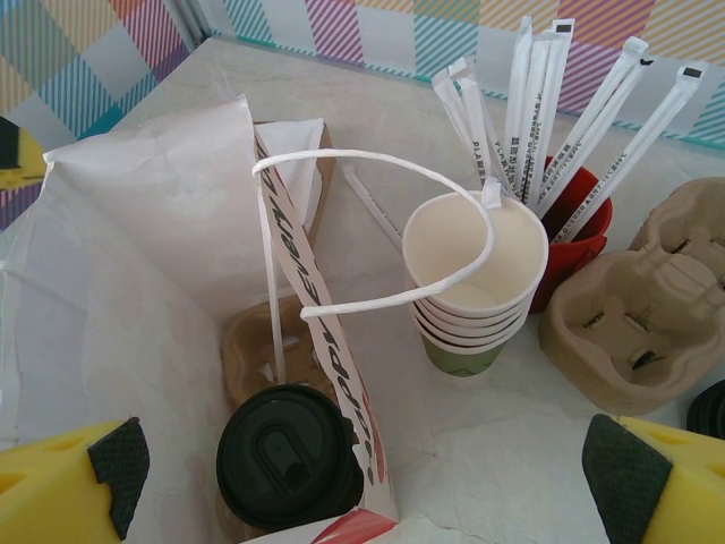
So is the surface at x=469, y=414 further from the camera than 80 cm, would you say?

No

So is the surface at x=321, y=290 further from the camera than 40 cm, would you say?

No

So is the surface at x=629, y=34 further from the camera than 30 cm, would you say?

Yes

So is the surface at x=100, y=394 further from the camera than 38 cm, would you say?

No

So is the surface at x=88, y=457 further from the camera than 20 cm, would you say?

No

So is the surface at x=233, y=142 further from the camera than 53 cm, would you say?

No

